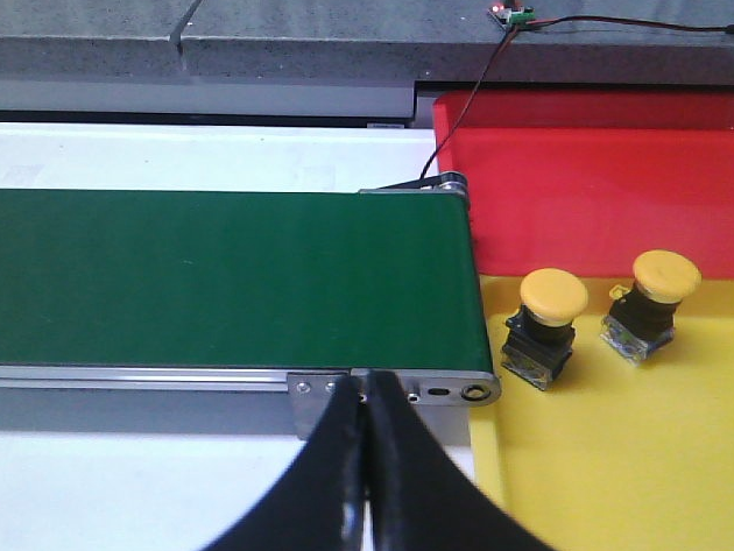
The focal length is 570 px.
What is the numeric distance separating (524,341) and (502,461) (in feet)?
0.240

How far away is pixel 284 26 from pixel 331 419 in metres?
0.523

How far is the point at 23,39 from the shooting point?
524 millimetres

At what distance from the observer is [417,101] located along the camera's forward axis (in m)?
0.586

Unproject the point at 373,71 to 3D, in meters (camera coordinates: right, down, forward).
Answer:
(0.006, -0.194, 0.542)

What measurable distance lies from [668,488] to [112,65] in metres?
0.561

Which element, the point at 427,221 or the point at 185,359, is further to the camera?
the point at 427,221

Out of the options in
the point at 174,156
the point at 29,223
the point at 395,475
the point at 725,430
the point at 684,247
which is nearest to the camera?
the point at 395,475

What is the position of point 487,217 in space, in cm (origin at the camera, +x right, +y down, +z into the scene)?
(10.5, -5.1, 49.9)

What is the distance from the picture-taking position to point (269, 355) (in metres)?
0.315

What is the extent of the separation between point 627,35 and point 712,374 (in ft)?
1.037

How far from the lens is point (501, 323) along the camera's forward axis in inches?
16.47

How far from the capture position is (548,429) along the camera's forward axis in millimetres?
360

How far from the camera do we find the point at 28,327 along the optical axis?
328 mm

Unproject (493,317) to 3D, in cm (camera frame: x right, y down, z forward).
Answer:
(9.2, 3.1, 42.1)

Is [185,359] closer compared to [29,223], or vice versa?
[185,359]

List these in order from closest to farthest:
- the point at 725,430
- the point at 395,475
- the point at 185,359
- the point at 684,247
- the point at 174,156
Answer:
the point at 395,475 → the point at 185,359 → the point at 725,430 → the point at 684,247 → the point at 174,156

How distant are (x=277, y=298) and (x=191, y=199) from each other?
11.4cm

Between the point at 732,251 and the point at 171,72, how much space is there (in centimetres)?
51.8

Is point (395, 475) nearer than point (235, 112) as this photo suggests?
Yes

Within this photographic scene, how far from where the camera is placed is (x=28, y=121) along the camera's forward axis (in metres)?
0.606

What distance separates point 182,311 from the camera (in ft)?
1.103

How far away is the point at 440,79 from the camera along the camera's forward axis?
0.548m
